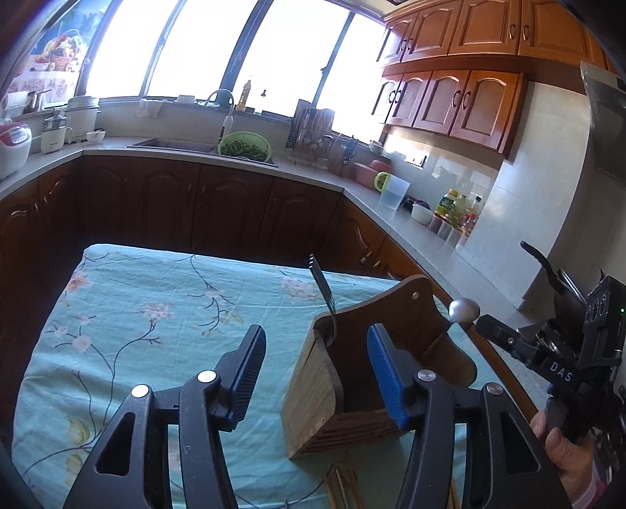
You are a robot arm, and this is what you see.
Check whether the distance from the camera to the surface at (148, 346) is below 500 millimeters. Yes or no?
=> yes
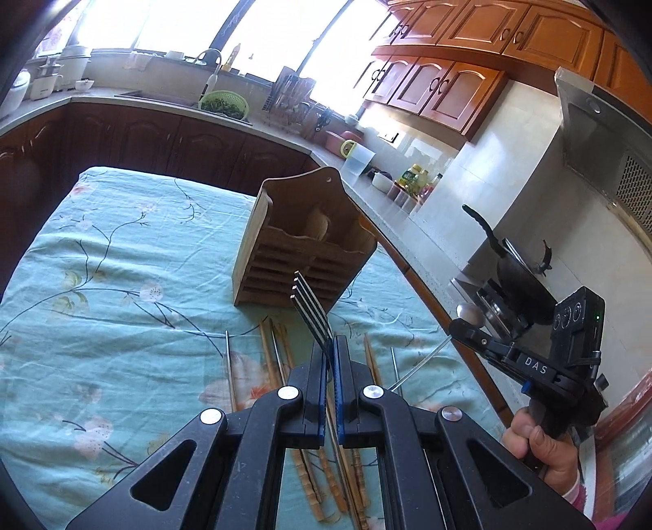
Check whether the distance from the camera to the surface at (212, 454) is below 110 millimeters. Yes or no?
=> yes
